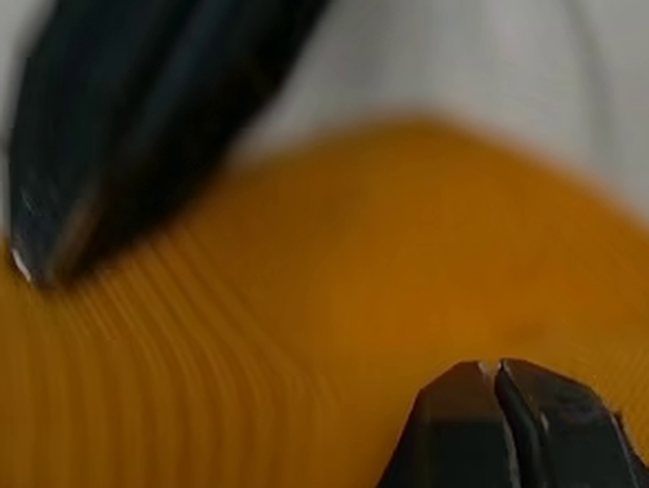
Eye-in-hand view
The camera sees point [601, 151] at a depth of 183 millimetres.
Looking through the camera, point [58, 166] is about 111 millimetres away.
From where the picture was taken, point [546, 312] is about 122 millimetres away.
